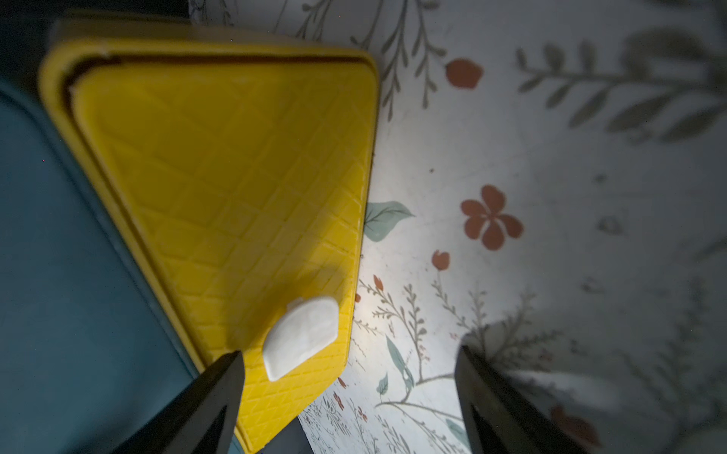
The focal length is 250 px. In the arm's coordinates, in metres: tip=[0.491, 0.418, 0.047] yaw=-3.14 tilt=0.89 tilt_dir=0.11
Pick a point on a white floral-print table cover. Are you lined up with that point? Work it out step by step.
White floral-print table cover: at (546, 213)
Spot straight below the gripper: (409, 321)
Error right in the picture ≈ 0.031 m
Error up in the picture ≈ 0.064 m
Picture right, in the arm's axes = (cos(yaw), sin(yaw)) = (cos(-3.14), sin(-3.14)) = (-1.000, -0.002)
Picture up, in the arm's axes = (-sin(yaw), cos(yaw)) = (0.002, -1.000)
Move = error right × picture right + error up × picture up = 0.031 × (-1.000, -0.002) + 0.064 × (0.002, -1.000) = (-0.031, -0.064) m
Goal = tip + move = (0.491, 0.418) + (-0.031, -0.064) = (0.460, 0.354) m
Length of the move = √((-0.031)² + (-0.064)²) = 0.071 m
Lined up (within 0.02 m)? 0.071 ≥ 0.02, so no
